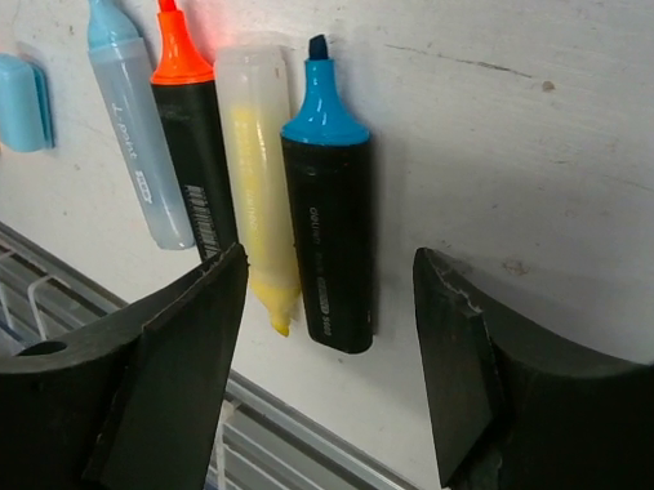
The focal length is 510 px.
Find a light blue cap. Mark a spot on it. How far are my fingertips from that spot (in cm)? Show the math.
Where the fingertips would meet: at (328, 259), depth ≈ 14.9 cm
Light blue cap: at (18, 93), depth ≈ 21.4 cm
Forward = object depth - fingertip depth = 21.4 - 14.9 = 6.5 cm
Right of the fingertips ≈ -13.6 cm
Down from the fingertips ≈ -6.4 cm
Distance = √(forward² + right² + down²) = √(6.5² + (-13.6)² + (-6.4)²) = 16.4 cm
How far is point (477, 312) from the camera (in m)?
0.095
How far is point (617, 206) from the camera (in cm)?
11.5
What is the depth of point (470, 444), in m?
0.083
